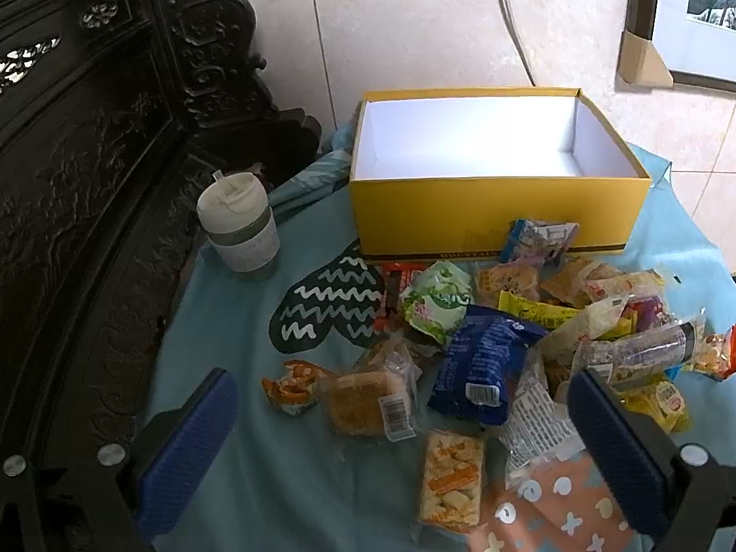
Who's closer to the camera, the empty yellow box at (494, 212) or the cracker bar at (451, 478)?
cracker bar

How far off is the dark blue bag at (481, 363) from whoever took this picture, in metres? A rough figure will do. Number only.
0.31

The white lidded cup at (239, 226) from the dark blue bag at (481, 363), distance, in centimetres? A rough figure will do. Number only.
28

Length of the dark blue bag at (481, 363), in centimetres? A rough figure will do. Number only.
10

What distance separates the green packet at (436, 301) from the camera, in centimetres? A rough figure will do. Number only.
39

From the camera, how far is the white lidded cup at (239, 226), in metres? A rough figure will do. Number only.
0.40

